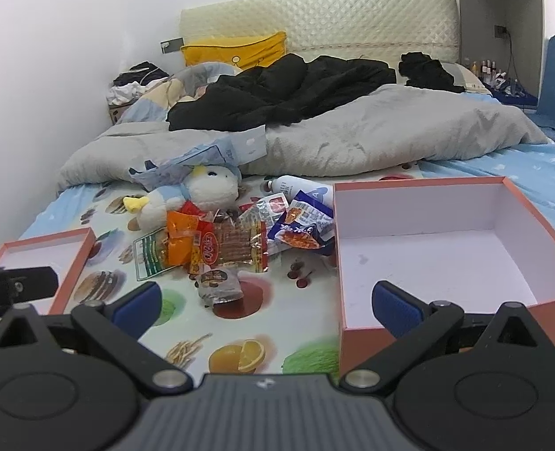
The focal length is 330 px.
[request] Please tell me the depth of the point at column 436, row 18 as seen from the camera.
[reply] 1604 mm
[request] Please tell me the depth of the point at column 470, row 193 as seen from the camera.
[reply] 529 mm
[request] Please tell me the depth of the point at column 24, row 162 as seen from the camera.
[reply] 1139 mm
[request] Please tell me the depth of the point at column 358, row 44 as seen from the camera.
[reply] 1770 mm
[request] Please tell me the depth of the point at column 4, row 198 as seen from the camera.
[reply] 1025 mm
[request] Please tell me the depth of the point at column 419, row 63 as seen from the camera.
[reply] 1409 mm
